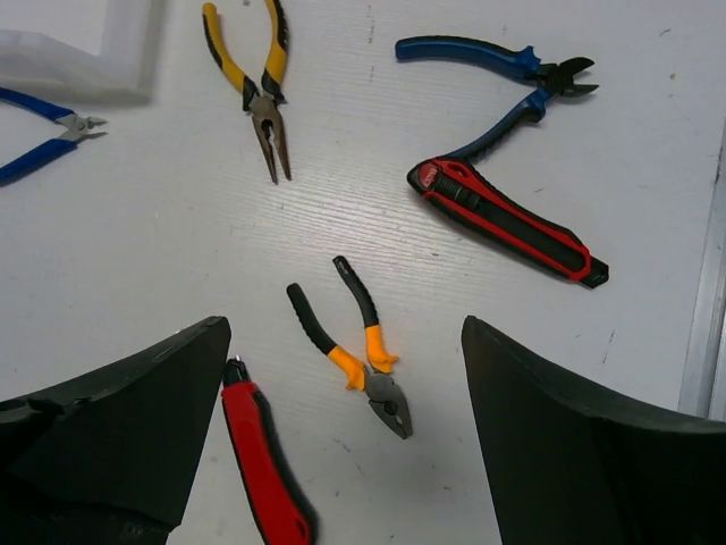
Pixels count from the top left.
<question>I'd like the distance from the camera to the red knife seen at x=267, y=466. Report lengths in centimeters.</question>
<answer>Its depth is about 32.5 centimeters.</answer>
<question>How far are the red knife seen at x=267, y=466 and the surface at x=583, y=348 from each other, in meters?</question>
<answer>The distance is about 0.248 meters.</answer>
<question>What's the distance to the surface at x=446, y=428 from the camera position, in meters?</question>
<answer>The surface at x=446, y=428 sits about 0.331 meters away.</answer>
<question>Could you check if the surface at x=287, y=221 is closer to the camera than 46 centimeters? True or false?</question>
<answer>True</answer>
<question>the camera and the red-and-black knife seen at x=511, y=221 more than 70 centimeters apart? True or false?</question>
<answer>False</answer>
